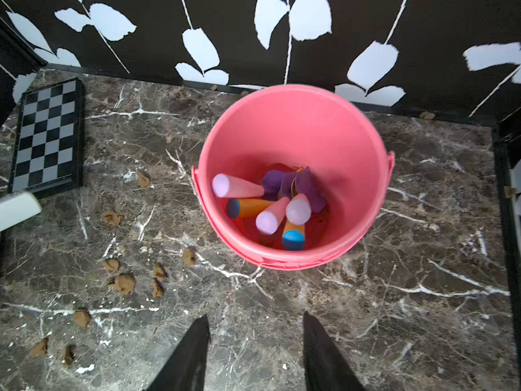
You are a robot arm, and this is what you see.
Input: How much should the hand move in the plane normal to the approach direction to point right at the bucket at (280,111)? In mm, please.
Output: 36 to the right, 56 up
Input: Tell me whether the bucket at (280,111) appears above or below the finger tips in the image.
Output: above
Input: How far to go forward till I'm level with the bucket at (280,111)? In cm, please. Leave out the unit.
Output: 25.4
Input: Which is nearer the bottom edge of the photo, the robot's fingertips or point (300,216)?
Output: the robot's fingertips
